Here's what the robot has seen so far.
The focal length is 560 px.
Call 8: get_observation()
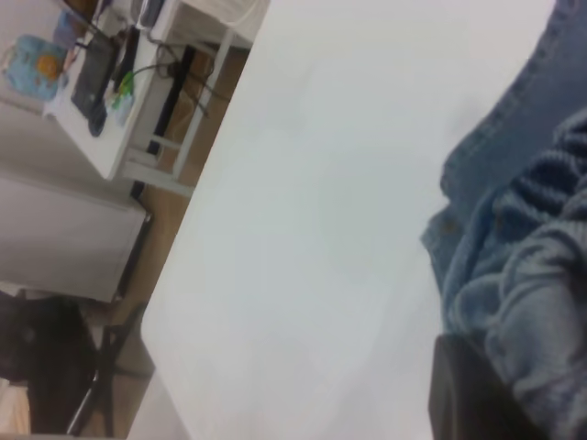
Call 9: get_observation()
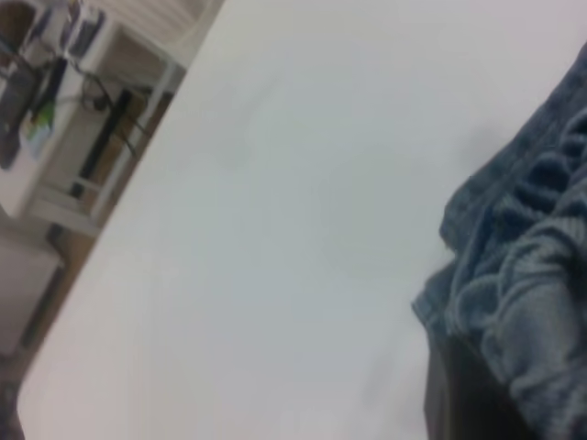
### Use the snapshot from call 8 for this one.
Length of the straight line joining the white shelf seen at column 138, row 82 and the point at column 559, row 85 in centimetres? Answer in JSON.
{"result_cm": 145.1}

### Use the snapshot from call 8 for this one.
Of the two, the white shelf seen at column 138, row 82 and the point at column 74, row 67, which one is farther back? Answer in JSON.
{"result": "point at column 74, row 67"}

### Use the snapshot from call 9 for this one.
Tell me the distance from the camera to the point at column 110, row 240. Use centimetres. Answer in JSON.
{"result_cm": 63.4}

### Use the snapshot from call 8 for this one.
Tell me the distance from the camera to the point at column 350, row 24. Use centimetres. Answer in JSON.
{"result_cm": 59.7}

